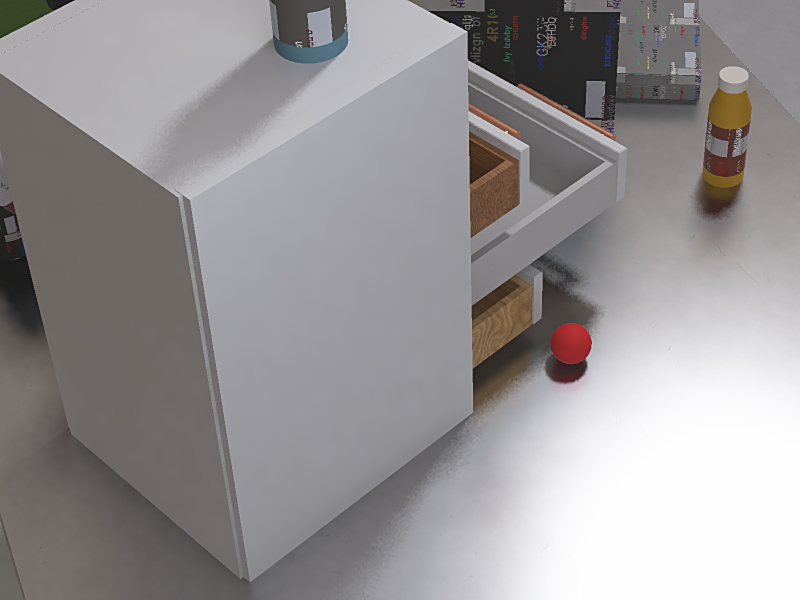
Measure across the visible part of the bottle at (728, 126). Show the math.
Physical size ≈ 4.3 cm
Edge pixels: (707, 124), (748, 129)
Size in the image = √((748 - 707)² + (129 - 124)²) = 41 px
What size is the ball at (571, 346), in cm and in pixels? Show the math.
Physical size ≈ 3.8 cm
Edge pixels: (571, 323), (571, 363)
Size in the image = 363 - 323 = 40 px
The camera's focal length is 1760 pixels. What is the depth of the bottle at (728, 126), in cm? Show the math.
Distance from the camera = focal length × physical size / size in the image = 1760 × 4.3 / 41 = 184.6 cm
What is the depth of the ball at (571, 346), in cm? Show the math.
Distance from the camera = focal length × physical size / size in the image = 1760 × 3.8 / 40 = 167.2 cm
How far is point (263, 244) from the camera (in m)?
1.315
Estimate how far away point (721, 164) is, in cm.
186.9
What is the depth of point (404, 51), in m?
1.352
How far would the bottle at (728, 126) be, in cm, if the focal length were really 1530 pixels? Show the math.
Distance from the camera = focal length × physical size / size in the image = 1530 × 4.3 / 41 = 160.5 cm
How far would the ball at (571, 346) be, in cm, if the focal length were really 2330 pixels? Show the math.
Distance from the camera = focal length × physical size / size in the image = 2330 × 3.8 / 40 = 221.3 cm
